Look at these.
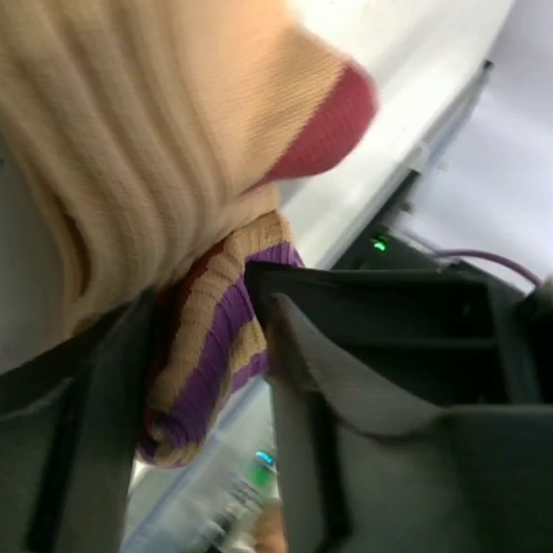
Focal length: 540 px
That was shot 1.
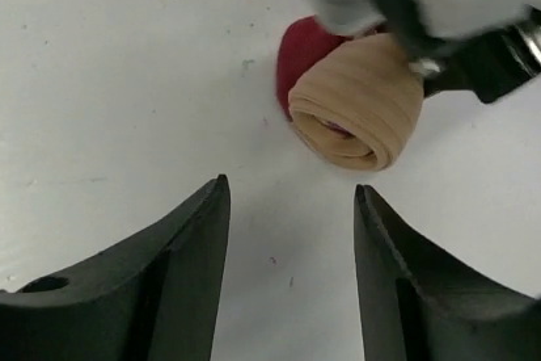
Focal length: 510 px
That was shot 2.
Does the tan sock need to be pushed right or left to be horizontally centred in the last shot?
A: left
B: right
A
